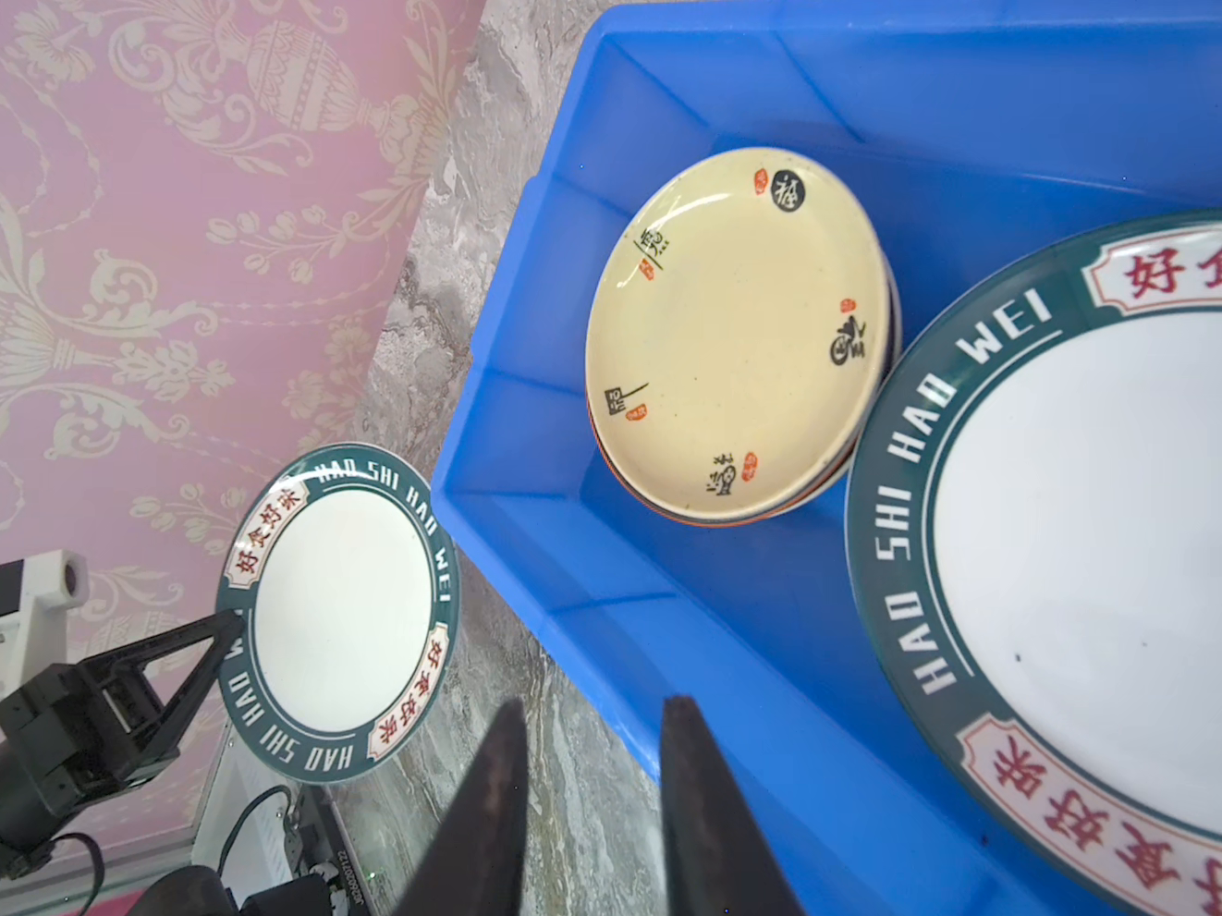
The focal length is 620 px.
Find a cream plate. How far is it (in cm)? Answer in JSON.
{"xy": [743, 324], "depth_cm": 28.6}
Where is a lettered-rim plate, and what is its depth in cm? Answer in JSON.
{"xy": [311, 755], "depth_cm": 36.7}
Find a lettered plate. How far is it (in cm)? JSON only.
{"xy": [342, 555], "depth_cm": 39.7}
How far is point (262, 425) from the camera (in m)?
0.645
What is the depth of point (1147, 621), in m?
0.183
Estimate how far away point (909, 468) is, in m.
0.230
